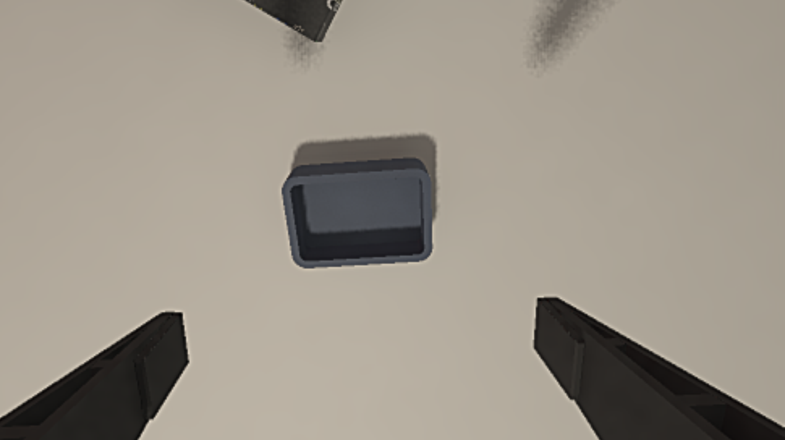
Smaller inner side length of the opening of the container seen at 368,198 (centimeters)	4.2
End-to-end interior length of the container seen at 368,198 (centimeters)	6.4
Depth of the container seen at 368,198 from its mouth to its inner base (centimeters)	1.5
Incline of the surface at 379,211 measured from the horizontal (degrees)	0
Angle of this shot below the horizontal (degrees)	65
